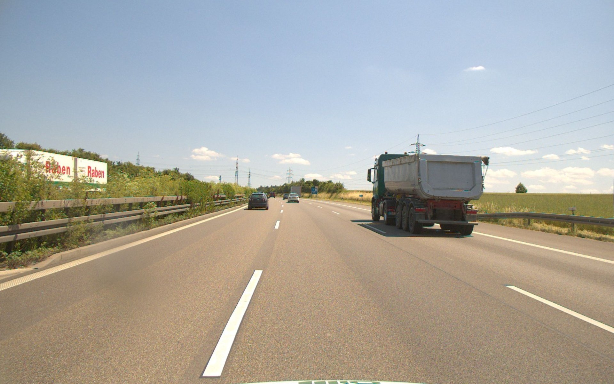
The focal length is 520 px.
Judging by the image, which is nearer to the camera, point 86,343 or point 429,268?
point 86,343

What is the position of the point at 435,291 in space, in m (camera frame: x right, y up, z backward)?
(1.95, -1.54, -8.19)

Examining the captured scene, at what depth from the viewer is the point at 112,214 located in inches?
612

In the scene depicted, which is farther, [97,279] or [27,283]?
[97,279]

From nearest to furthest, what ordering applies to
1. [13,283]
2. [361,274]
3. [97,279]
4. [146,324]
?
1. [146,324]
2. [13,283]
3. [97,279]
4. [361,274]

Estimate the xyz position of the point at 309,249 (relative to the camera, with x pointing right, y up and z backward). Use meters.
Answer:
(-0.07, -1.55, -13.98)

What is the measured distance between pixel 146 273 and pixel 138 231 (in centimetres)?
796

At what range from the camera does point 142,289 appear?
26.5 ft

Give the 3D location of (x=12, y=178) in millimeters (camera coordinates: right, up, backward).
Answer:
(-6064, 205, -10444)

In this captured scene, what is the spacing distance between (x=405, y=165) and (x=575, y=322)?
16422 millimetres

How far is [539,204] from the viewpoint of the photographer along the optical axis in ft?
135

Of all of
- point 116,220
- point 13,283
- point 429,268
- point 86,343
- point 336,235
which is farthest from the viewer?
point 336,235

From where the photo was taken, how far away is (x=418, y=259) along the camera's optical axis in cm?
1207

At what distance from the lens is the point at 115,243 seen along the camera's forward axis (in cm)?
1437

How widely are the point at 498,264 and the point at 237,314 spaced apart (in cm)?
700

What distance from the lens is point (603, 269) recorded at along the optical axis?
10828 millimetres

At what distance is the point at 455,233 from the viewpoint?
797 inches

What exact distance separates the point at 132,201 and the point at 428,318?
1425cm

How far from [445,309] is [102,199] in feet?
38.3

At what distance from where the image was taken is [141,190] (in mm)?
21651

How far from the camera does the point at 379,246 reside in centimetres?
1497

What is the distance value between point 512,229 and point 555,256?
10.6m

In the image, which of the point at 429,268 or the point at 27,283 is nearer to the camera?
the point at 27,283
